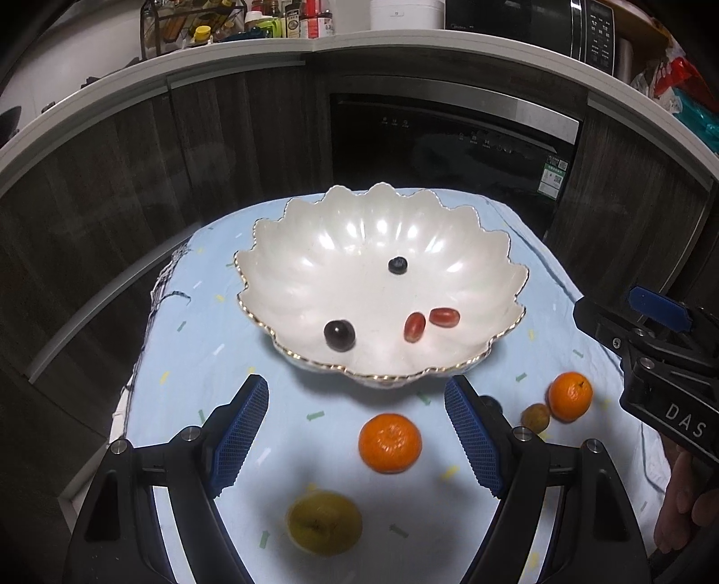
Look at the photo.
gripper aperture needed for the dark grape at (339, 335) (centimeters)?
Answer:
2.6 cm.
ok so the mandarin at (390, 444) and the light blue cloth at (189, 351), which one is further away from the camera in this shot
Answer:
The light blue cloth.
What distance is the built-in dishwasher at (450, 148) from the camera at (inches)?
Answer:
19.1 in.
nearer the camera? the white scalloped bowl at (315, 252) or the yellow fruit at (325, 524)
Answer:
The yellow fruit.
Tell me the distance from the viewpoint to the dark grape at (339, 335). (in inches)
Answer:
9.1 in.
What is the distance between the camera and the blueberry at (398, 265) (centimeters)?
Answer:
30.7 cm.
